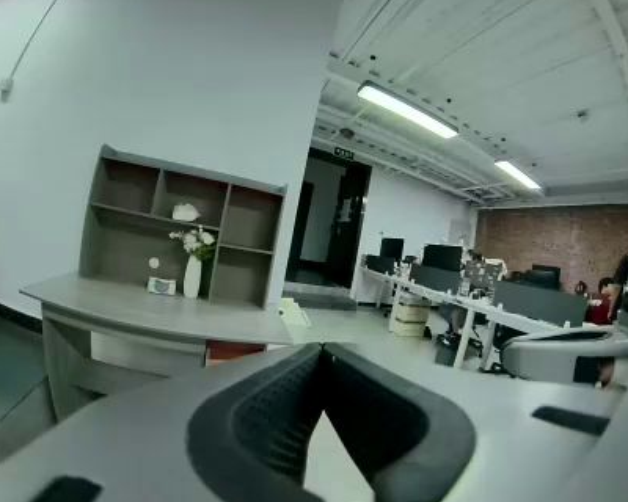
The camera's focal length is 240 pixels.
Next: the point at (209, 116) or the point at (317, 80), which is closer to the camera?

The point at (209, 116).

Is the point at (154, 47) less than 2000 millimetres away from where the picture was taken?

Yes.

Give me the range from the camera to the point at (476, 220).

5154 millimetres.

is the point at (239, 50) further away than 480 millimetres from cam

Yes.

